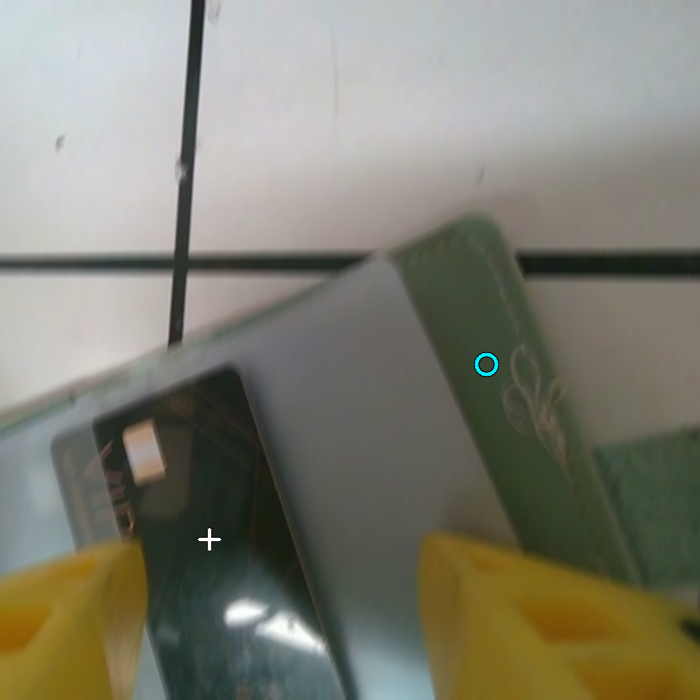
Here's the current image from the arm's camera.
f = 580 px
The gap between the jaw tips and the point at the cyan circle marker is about 5cm.
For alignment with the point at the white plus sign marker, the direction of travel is left.
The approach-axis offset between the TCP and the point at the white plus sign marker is 2cm.
